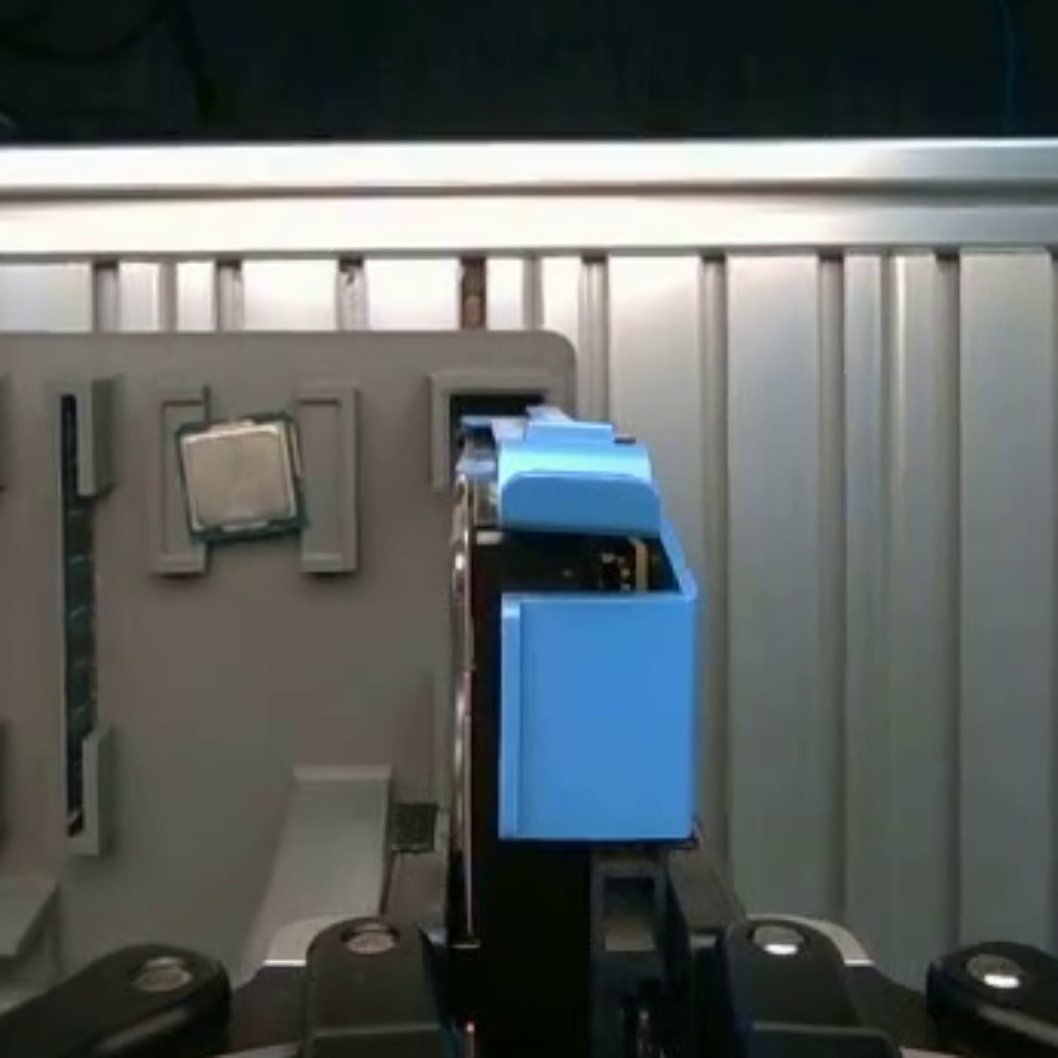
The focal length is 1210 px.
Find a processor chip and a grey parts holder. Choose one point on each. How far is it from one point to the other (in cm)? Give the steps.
Processor chip: pixel (240, 463), depth ~ 37.7 cm
Grey parts holder: pixel (160, 692), depth ~ 39.1 cm
Difference across the image ~ 8.1 cm
Depth difference = 39.1 - 37.7 = 1.4 cm
Distance = sqrt(difference across the image**2 + depth difference**2) = sqrt(8.1**2 + 1.4**2) = 8.2 cm
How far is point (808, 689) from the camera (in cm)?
40.8
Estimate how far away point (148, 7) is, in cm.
120.8
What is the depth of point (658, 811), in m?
0.11
